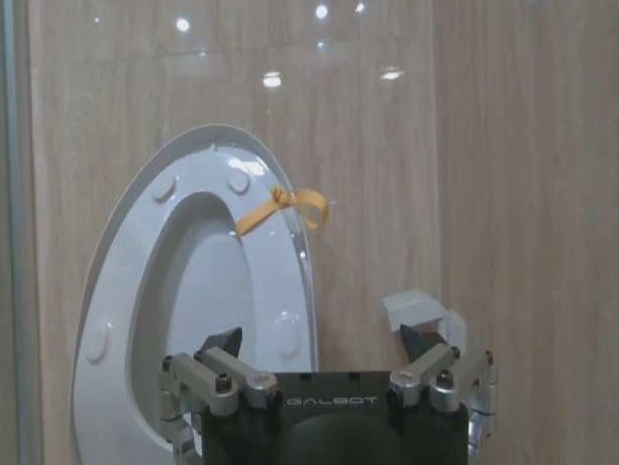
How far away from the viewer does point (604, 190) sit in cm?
Approx. 36.4 cm
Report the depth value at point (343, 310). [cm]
Approx. 79.3 cm
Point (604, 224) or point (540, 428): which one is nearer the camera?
Point (604, 224)
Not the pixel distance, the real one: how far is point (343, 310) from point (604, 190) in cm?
Approx. 52.6 cm
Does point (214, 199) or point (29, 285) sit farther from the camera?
Point (29, 285)
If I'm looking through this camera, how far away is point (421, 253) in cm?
Approx. 79.0 cm
